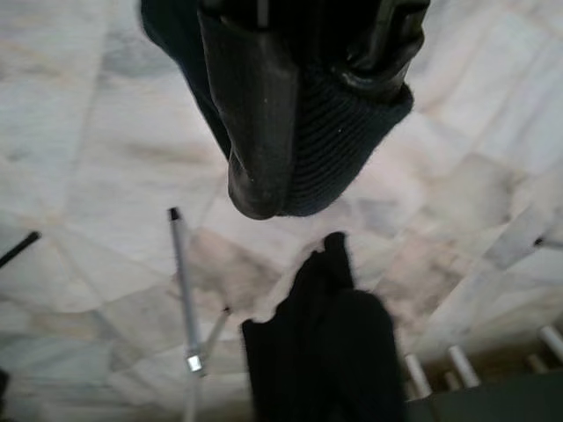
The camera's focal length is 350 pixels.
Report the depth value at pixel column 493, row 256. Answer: around 117.2 centimeters
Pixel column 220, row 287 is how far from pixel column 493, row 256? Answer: around 91.0 centimeters
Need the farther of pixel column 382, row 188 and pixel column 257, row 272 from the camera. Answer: pixel column 257, row 272
